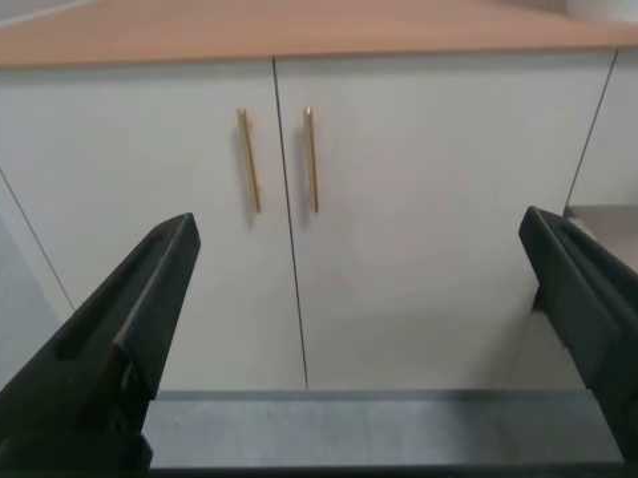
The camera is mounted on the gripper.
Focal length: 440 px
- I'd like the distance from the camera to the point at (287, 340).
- That's 81.1 centimetres.
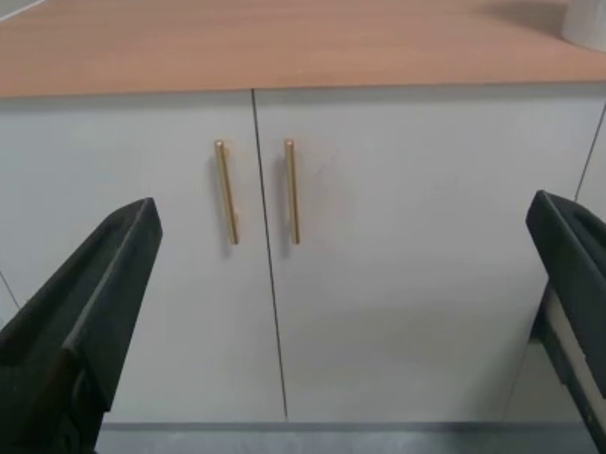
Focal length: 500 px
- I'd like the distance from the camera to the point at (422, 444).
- That's 98.7 centimetres.
